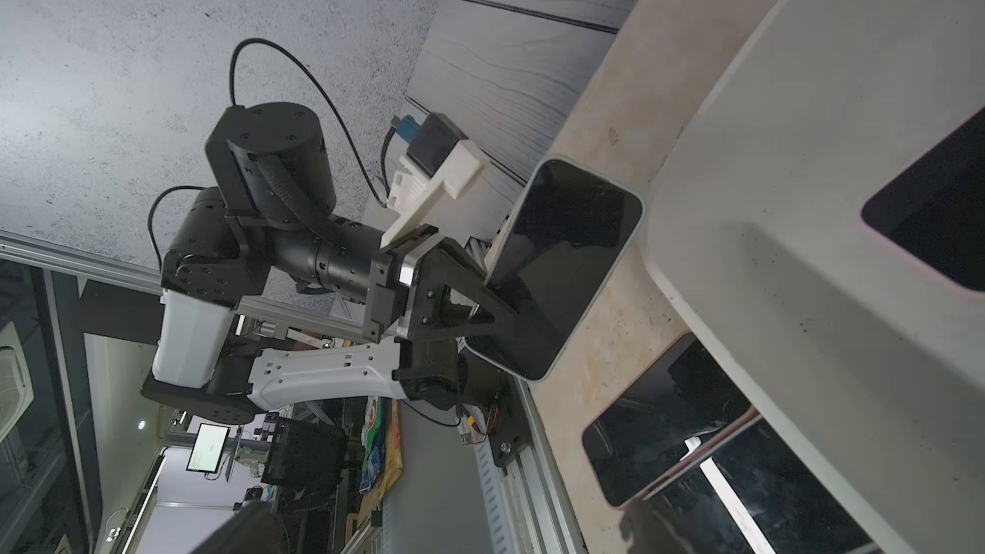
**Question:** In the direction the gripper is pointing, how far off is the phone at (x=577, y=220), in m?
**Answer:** Around 0.175 metres forward.

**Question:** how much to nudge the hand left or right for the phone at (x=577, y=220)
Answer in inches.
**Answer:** Looks like 3.2 inches right.

